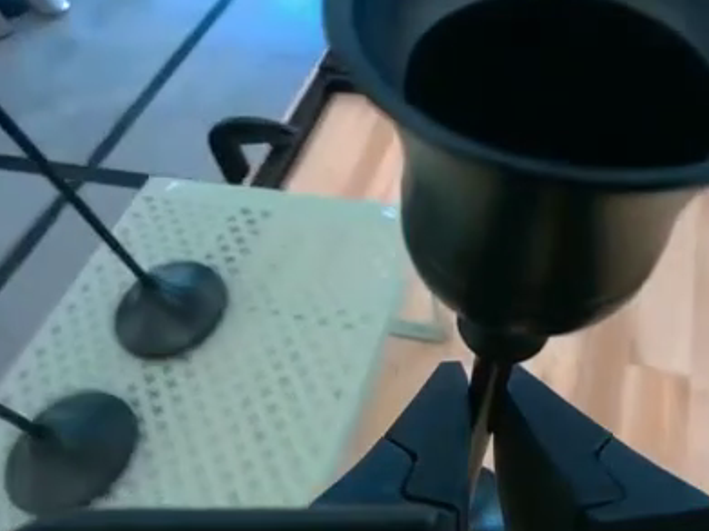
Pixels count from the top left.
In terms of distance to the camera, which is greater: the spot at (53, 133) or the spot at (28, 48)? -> spot at (28, 48)
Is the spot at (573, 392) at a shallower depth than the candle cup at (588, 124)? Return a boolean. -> false
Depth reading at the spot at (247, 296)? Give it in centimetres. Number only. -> 37.3
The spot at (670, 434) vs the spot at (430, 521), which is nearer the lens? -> spot at (430, 521)
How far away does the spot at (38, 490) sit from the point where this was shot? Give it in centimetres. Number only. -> 30.4
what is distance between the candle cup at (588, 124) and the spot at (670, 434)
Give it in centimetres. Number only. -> 37.7
